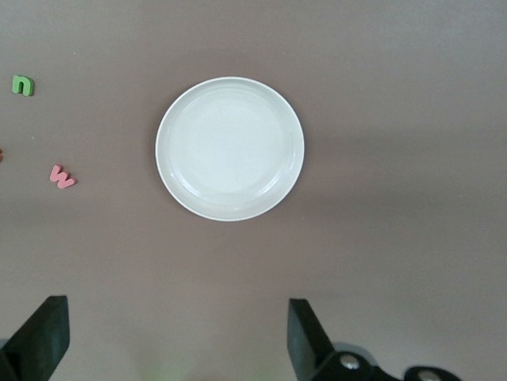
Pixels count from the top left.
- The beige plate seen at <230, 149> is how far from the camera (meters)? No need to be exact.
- 0.52 m
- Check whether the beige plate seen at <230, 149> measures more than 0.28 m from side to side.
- no
